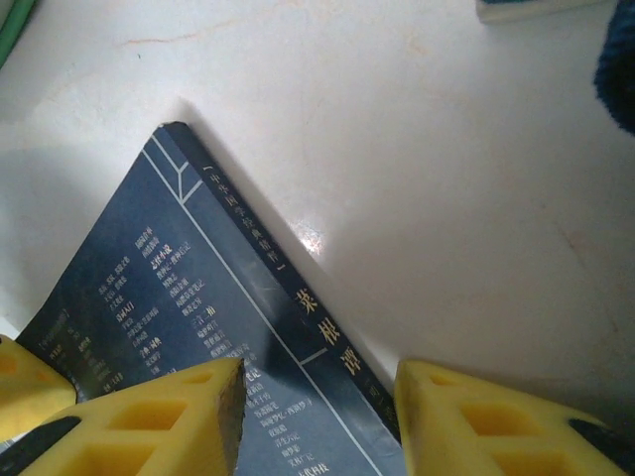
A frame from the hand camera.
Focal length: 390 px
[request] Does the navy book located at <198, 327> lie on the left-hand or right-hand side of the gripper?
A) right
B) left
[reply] B) left
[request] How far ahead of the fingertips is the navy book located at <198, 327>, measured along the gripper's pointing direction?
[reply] 1.6 cm
